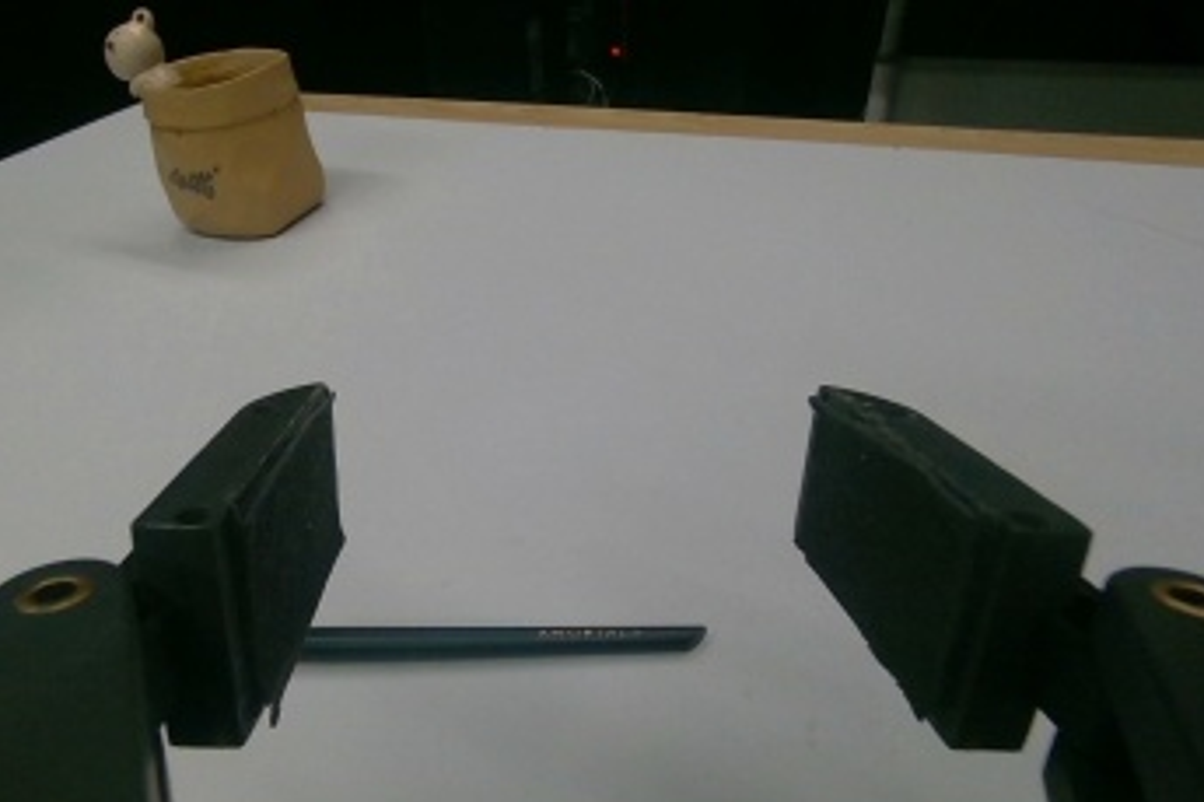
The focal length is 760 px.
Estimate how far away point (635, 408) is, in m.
0.244
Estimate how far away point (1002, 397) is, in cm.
22.4
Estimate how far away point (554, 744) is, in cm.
15.9
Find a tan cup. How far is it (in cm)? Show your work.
Position in the image: (239, 173)
Endpoints: (157, 168), (301, 125)
Span in pixels = sqrt((301 - 157)^2 + (168 - 125)^2) = 150 px
Actual span: about 7.5 cm
Distance from the camera = focal length * actual span / span in pixels = 760 * 7.5 / 150 = 38.0 cm
